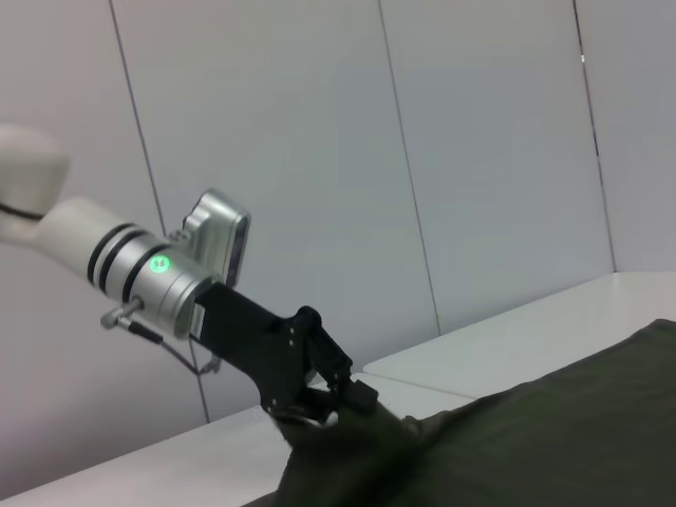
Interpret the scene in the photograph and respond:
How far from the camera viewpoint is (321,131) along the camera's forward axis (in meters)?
0.953

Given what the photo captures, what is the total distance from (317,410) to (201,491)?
198mm

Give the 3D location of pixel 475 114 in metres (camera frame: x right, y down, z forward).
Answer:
(0.222, -0.238, 1.084)

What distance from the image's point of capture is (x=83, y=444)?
2.642ft

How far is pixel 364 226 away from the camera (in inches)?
39.02

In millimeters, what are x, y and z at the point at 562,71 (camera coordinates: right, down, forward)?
(395, -334, 1169)

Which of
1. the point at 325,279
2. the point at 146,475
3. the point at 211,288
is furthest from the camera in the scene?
the point at 325,279

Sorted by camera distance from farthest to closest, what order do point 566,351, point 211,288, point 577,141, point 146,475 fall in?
point 577,141, point 566,351, point 146,475, point 211,288

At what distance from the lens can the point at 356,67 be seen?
38.40 inches

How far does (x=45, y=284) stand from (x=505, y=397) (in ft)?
1.832

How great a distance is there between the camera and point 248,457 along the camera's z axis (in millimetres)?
680

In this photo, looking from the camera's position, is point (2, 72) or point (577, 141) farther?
point (577, 141)

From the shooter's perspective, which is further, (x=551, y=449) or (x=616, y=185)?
(x=616, y=185)

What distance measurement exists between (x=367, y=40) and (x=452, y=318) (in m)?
0.468

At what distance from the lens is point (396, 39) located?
1007 mm

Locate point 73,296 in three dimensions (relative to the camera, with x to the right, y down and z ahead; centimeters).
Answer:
(-33.7, 5.1, 80.2)

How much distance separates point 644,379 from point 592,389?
0.179ft

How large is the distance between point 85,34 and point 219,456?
53.5cm

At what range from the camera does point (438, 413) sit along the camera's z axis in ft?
2.205

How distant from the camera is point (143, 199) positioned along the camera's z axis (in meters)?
0.838

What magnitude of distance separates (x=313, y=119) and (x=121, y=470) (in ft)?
1.753

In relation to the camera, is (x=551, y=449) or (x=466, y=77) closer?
(x=551, y=449)

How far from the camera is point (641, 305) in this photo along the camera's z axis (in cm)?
97.1
